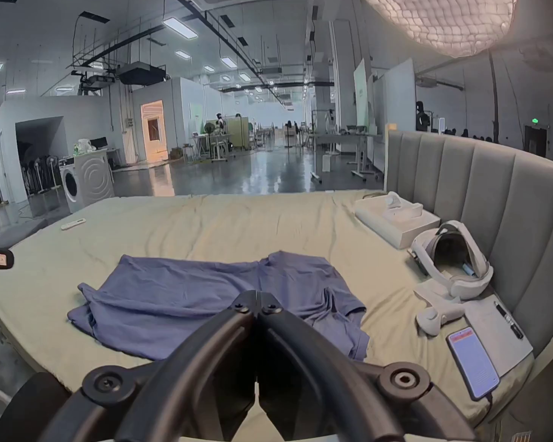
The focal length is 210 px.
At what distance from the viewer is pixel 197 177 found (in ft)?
13.368

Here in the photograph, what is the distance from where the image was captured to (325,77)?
19.566ft

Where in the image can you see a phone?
(472, 364)

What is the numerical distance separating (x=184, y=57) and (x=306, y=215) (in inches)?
316.13

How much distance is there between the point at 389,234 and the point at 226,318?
688mm

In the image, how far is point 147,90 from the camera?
18.806 ft

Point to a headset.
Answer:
[452,262]

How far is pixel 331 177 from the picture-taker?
347.7 cm

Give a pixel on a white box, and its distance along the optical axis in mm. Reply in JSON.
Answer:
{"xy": [393, 219], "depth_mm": 665}

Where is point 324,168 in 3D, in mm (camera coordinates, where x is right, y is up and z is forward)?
(901, 954, 3855)

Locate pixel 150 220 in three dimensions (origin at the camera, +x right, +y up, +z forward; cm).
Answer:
(-58.0, -0.4, 87.7)

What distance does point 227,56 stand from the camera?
5848mm

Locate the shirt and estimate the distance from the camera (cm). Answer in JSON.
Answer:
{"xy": [205, 294], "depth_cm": 46.8}

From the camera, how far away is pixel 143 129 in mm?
6176

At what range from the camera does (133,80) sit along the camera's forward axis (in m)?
5.045

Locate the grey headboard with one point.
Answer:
(499, 195)

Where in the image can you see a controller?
(436, 316)

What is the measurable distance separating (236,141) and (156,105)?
3318 millimetres

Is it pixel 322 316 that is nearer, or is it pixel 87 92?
pixel 322 316

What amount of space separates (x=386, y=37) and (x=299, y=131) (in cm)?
438.2

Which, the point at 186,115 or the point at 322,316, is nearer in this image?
the point at 322,316

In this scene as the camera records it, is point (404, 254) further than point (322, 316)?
Yes

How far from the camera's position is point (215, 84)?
6.323 m
